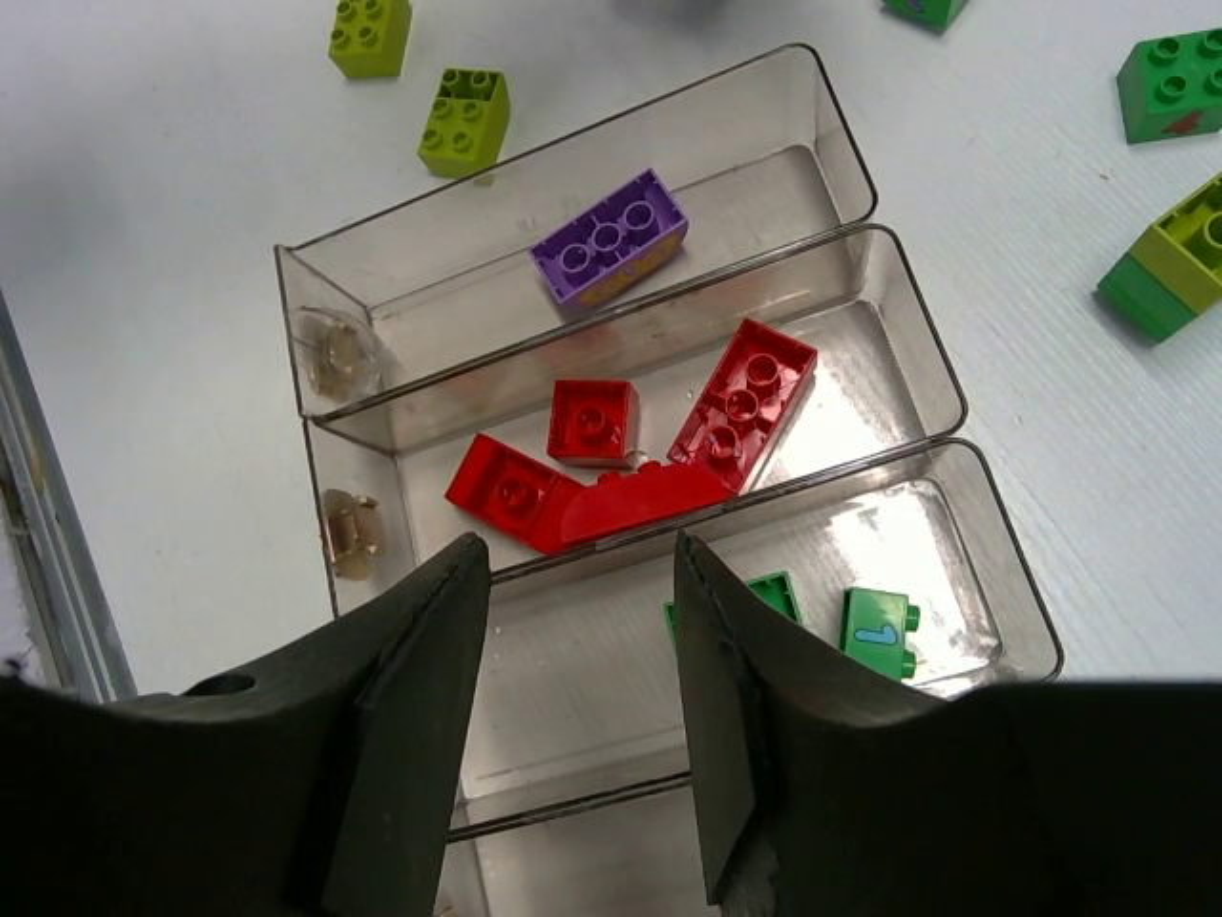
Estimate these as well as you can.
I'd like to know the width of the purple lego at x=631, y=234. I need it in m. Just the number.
0.036
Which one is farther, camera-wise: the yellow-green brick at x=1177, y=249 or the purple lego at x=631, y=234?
purple lego
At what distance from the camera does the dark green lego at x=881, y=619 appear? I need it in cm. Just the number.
25.3
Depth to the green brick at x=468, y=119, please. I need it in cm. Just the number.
35.0
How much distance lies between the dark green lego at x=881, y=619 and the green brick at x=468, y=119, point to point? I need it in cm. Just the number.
28.5
